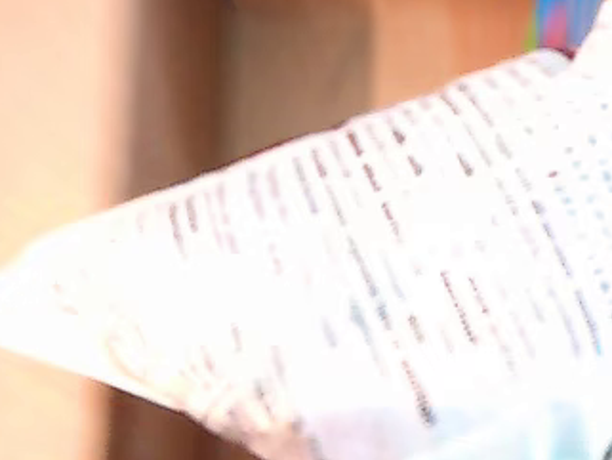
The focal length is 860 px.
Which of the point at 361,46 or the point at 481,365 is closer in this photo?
the point at 481,365

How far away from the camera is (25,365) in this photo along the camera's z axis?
173 millimetres

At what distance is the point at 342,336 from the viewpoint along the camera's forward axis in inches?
3.90

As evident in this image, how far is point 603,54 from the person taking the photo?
11.9 cm

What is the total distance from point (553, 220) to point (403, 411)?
0.031 m

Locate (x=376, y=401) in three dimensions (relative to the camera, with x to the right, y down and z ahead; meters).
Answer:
(0.008, 0.019, 0.096)

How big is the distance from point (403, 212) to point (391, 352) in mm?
18

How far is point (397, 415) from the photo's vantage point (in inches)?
3.76

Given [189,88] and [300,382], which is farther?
[189,88]

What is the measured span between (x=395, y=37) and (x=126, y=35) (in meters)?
0.083

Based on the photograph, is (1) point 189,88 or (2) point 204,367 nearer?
(2) point 204,367

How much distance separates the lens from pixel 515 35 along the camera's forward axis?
0.230 metres

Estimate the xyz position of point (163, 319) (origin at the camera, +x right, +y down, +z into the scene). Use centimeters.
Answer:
(-1.6, 1.1, 10.3)

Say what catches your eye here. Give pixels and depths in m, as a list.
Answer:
- white bag (452, 285): 0.101 m

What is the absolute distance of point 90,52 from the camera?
0.605 ft

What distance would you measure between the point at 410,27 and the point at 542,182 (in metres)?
0.141

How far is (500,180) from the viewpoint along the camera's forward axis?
0.107 meters

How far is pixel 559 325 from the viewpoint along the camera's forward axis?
0.099 metres
